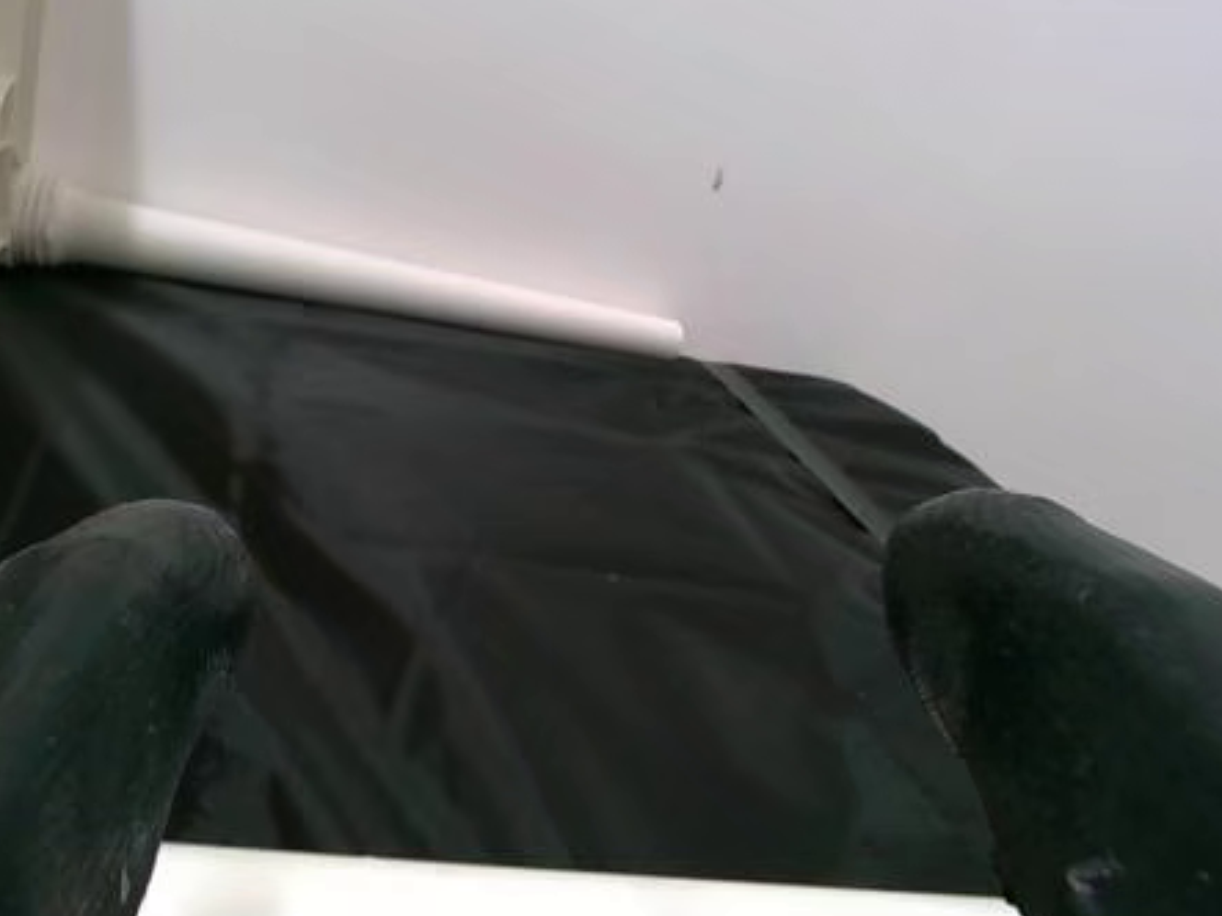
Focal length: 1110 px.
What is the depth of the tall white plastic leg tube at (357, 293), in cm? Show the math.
True size ≈ 30.4 cm
Edges: (18, 215), (577, 344)
Apparent size = √((577 − 18)² + (344 − 215)²) = 574 px
Depth = focal length × true size ÷ apparent size = 1110 × 30.4 ÷ 574 = 58.8 cm
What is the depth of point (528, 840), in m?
0.25
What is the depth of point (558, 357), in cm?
59.0
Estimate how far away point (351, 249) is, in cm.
62.6
